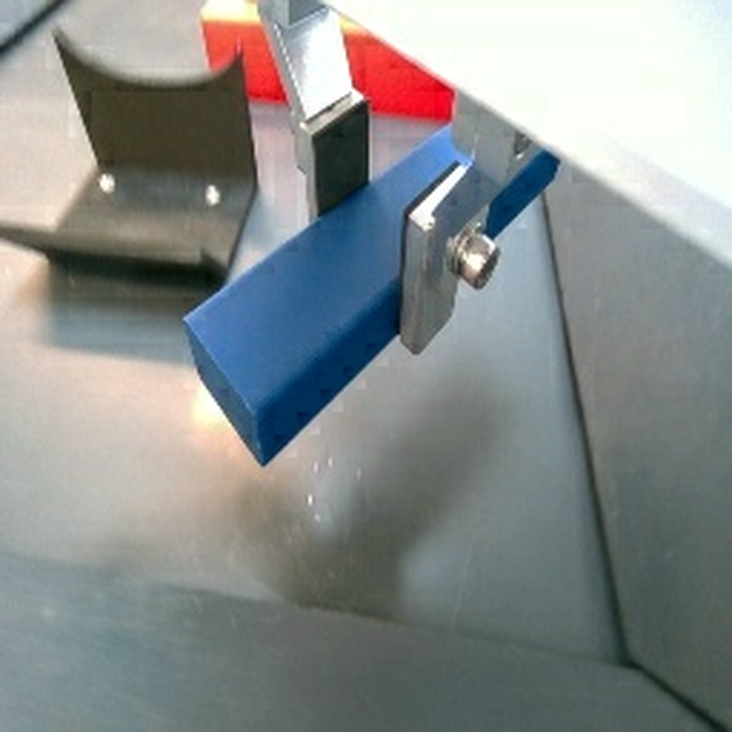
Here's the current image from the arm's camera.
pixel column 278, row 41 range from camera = 5 inches
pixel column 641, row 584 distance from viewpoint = 7 inches
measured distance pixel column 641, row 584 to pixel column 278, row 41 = 8 inches
